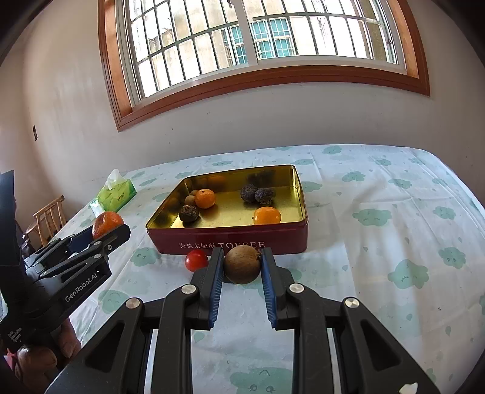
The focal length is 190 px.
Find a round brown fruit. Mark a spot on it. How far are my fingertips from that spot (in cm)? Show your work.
Where the fingertips would meet: pixel (243, 258), depth ≈ 12.9 cm
Round brown fruit: pixel (242, 264), depth ≈ 11.0 cm
Ahead = object depth − fingertip depth = 11.0 − 12.9 = -1.9 cm
Right of the fingertips ≈ 0.0 cm
Down from the fingertips ≈ -0.1 cm
Distance = √(ahead² + right² + down²) = √((-1.9)² + 0.0² + (-0.1)²) = 1.9 cm
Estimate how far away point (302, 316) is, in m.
0.060
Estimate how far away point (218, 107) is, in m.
0.677
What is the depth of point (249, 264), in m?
0.110
